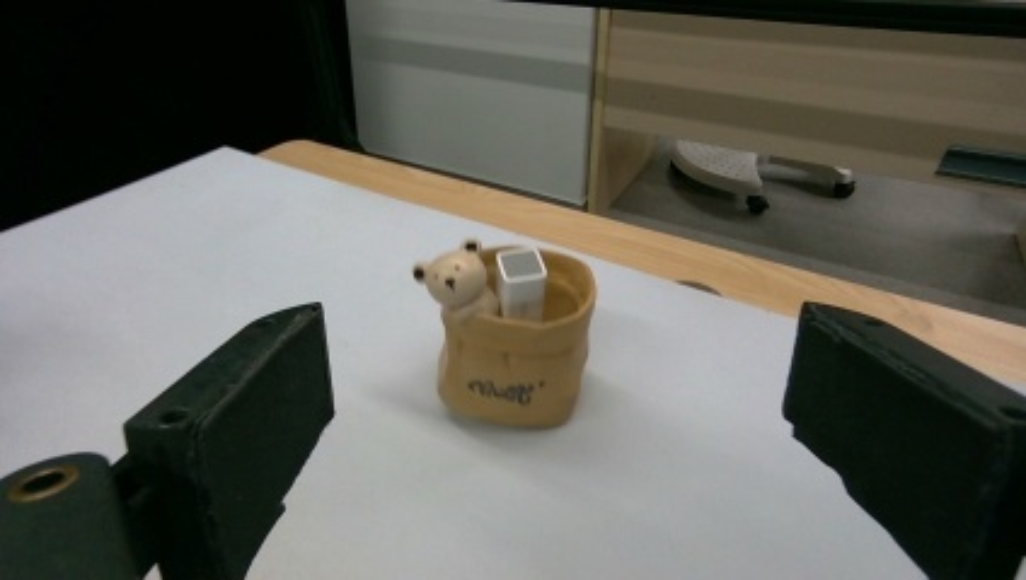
Can you tell whether the white square tube is broader than 10 millimetres?
yes
Quick question, how long is the white square tube, in mm?
33 millimetres
Could you estimate how far the white square tube is from the camera, in mm?
237 millimetres
